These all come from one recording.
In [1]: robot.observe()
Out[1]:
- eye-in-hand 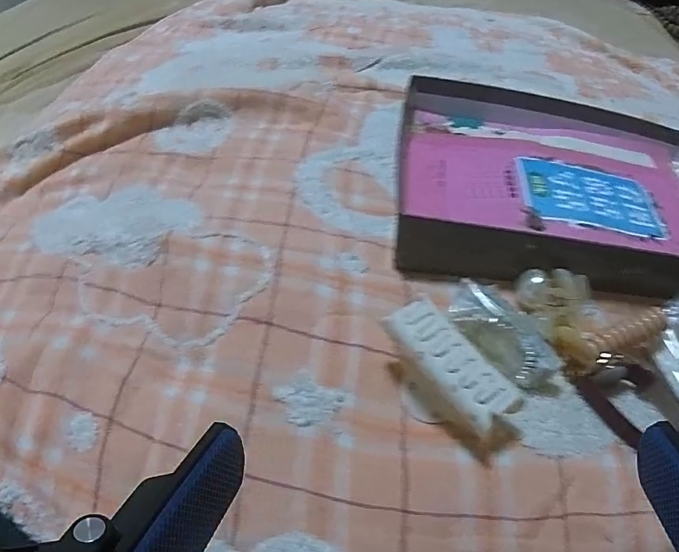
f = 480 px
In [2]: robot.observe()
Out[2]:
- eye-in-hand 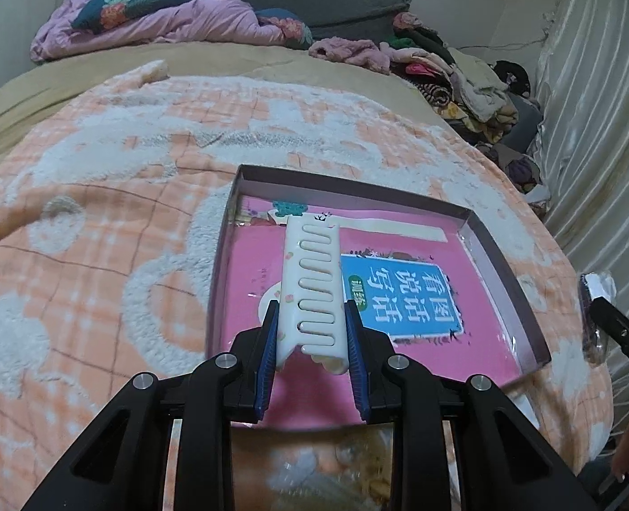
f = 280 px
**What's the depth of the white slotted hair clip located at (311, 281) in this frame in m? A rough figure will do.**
0.12

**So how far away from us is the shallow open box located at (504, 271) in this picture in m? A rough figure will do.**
0.27

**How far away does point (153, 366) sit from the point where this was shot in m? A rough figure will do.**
0.15

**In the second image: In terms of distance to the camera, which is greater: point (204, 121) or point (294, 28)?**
point (294, 28)

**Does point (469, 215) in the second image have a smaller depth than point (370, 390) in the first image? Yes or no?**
no

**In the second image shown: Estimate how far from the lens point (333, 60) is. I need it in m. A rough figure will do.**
1.06

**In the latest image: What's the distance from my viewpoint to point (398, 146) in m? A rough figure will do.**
0.51

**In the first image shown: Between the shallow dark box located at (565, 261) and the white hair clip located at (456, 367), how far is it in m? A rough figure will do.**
0.11

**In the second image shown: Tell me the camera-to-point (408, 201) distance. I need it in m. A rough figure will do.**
0.31

